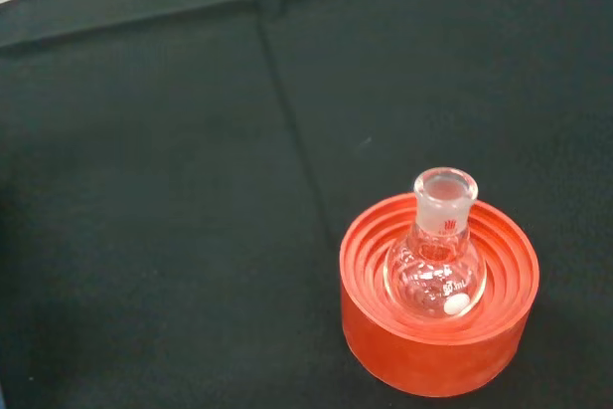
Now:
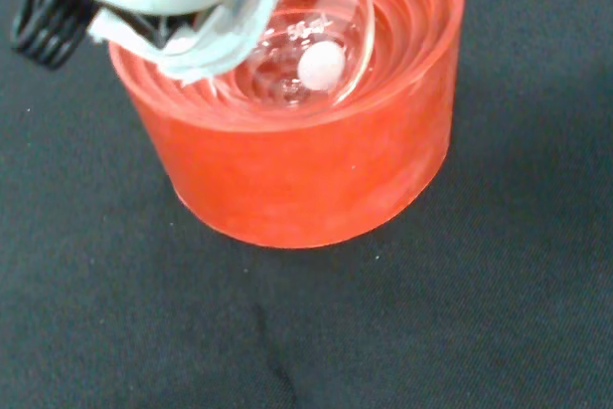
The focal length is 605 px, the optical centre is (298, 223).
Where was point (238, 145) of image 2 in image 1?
[410, 346]
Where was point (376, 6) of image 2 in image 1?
[486, 264]
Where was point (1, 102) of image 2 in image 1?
[239, 262]
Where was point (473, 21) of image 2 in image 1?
[542, 258]
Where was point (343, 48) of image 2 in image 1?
[467, 293]
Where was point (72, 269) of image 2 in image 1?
[287, 384]
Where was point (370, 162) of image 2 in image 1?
[477, 361]
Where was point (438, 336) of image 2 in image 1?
out of view
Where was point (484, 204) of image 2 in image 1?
[538, 387]
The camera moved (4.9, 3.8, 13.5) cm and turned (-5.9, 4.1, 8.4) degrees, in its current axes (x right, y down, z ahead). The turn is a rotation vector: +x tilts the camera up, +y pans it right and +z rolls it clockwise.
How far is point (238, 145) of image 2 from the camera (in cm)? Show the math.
Same point in image 1: (410, 346)
Lens distortion: small
Without the rotation = (410, 346) rotated by (5.9, -4.1, -8.4) degrees = (376, 267)
Parallax in x = 376 - 238 = 138 px
Pixels from centre = 376 - 298 = 78 px
Depth = (focal length * move right - pixels from centre * move ahead) / parallax = (605 * 4.9 - 78 * 13.5) / 138 = (2964.5 - 1053) / 138 = 1911.5 / 138 = 13.9 cm
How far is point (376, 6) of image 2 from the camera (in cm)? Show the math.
Same point in image 1: (486, 264)
Lens distortion: small
Without the rotation = (486, 264) rotated by (5.9, -4.1, -8.4) degrees = (439, 177)
Parallax in y = 177 - 6 = 171 px
Pixels from centre = 177 - 223 = -46 px
Depth = (focal length * move down - pixels from centre * move ahead) / parallax = (605 * 3.8 - (-46) * 13.5) / 171 = (2299 - (-621)) / 171 = 2920 / 171 = 17.1 cm
